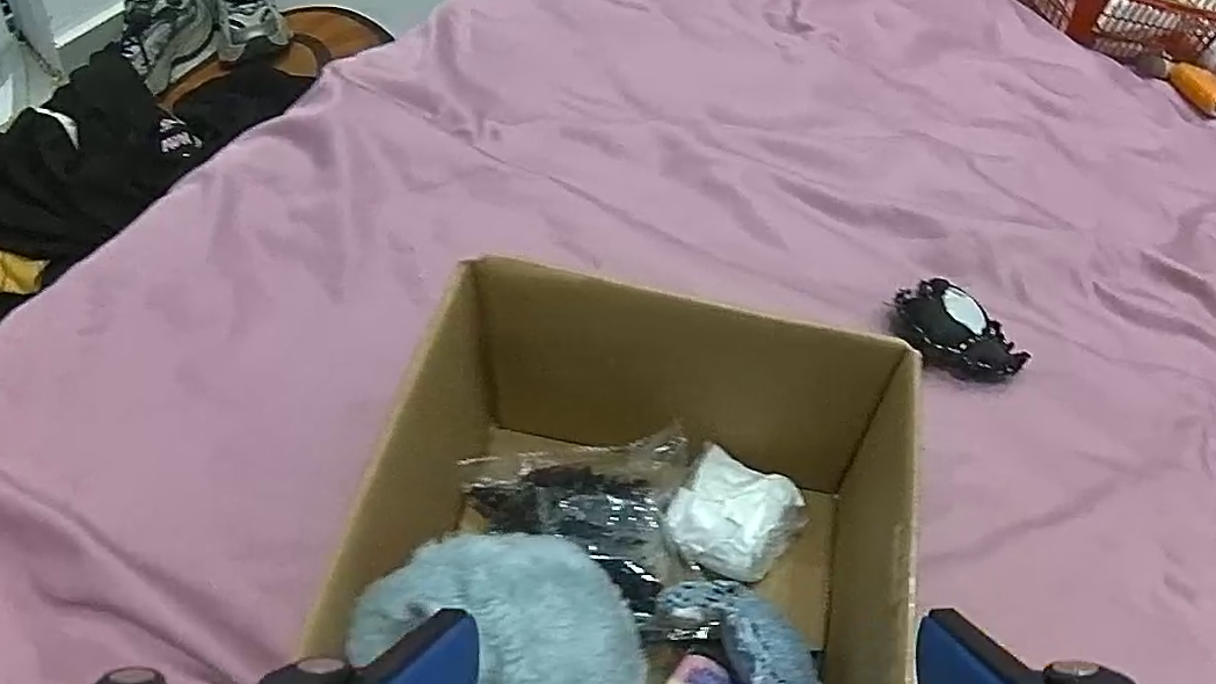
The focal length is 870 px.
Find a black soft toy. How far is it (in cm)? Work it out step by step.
Location: (938, 317)
Endpoints: (908, 289), (999, 380)
Apparent size = sqrt((999 - 908)^2 + (380 - 289)^2) = 129 px
Real size: about 6.1 cm
Depth = focal length * real size / apparent size = 870 * 6.1 / 129 = 41.1 cm
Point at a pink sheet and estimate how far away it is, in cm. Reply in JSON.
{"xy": [744, 96], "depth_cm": 47.1}
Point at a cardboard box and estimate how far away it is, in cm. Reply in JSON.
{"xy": [525, 358], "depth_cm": 31.1}
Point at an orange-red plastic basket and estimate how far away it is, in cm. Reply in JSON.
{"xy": [1176, 13], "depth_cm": 57.8}
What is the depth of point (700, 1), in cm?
50.8
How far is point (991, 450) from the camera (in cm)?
37.1
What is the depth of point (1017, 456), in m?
0.37
